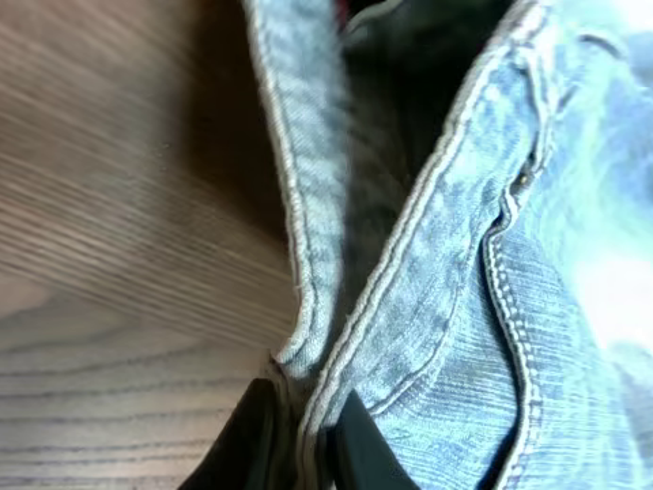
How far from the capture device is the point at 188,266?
0.610 ft

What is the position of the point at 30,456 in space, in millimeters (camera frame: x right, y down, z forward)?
(-116, 83, 166)

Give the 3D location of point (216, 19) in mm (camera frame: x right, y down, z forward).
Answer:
(-45, -93, 179)

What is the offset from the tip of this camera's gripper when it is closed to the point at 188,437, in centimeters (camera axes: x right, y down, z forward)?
(-5.7, 5.3, 10.1)

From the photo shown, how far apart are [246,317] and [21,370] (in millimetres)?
91

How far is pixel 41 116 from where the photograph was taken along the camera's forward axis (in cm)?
15.4

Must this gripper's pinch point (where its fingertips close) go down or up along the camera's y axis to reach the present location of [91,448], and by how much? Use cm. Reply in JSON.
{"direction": "down", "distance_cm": 5.0}

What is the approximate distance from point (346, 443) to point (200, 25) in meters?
0.171

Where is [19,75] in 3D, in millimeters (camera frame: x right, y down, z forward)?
(-109, -60, 150)

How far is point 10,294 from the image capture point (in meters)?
0.156

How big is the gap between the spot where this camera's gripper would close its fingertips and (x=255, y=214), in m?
0.116

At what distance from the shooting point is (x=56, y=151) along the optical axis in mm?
158

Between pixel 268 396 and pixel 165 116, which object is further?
pixel 165 116

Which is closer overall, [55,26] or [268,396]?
[268,396]

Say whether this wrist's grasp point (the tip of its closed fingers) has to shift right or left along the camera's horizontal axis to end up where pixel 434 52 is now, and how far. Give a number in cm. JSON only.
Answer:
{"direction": "right", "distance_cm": 5.6}

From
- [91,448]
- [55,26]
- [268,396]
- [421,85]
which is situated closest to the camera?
[268,396]

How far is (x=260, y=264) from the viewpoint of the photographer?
201 mm

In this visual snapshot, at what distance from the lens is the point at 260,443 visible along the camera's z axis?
6.6cm

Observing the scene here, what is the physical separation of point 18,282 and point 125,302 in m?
0.039

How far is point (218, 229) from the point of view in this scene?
0.623 ft

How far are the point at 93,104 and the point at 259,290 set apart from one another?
0.102m

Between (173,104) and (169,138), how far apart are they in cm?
1.4

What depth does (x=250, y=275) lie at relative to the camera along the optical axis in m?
0.200

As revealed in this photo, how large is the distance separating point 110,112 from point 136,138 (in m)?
0.013

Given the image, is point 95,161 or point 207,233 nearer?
point 95,161

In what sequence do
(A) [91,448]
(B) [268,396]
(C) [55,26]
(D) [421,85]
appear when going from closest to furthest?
(B) [268,396] → (C) [55,26] → (A) [91,448] → (D) [421,85]

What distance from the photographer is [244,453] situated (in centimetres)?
6.2
